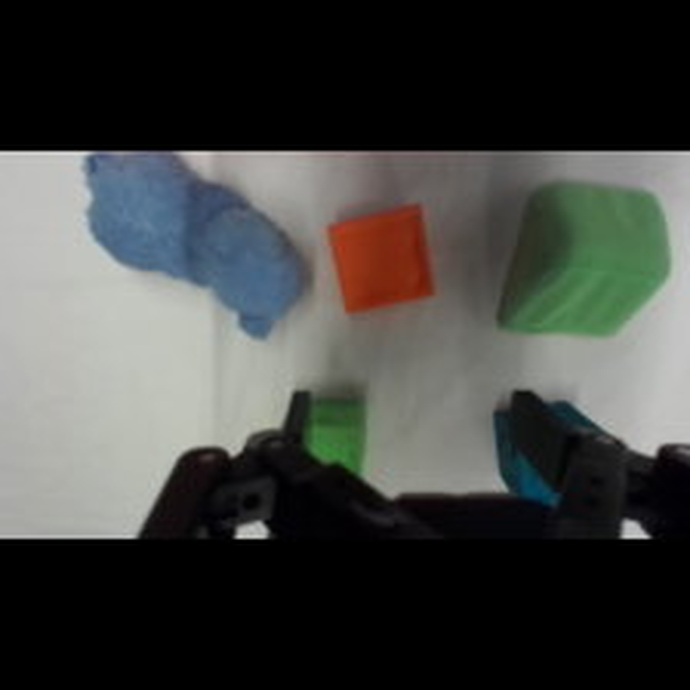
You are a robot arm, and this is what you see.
Prompt: what is distance of the spot at pixel [334, 284] to the camera
In cm, please.
Response: 27.9 cm

Prompt: Pick the farther one: the orange cube seen at [380, 260] or the spot at pixel [257, 374].
Response: The spot at pixel [257, 374]

Prompt: Between the spot at pixel [4, 278] and the green triangle seen at [583, 260], which is at greater depth?
Response: The spot at pixel [4, 278]

Prompt: In this picture, how far from the camera is the spot at pixel [63, 371]? In cm, please.
Response: 31.0 cm

Prompt: Is the spot at pixel [72, 343] out past 20 cm from the camera? Answer yes or no.
Response: Yes

